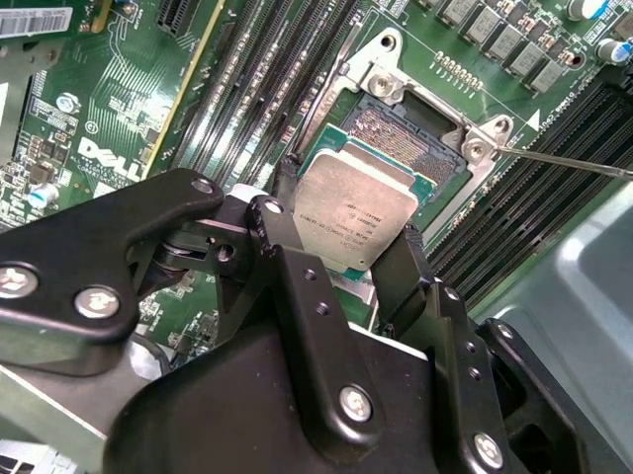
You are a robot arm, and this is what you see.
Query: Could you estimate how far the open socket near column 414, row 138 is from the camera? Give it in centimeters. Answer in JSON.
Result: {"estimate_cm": 15.5}
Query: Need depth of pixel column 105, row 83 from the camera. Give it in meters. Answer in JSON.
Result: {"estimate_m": 0.148}
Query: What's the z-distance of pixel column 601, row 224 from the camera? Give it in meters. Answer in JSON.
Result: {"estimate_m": 0.172}
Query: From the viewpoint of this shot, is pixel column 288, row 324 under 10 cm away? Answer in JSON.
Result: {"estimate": true}
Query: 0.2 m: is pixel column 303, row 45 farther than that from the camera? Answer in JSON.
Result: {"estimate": false}
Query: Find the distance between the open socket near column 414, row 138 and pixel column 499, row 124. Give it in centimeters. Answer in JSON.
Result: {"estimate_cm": 3.4}
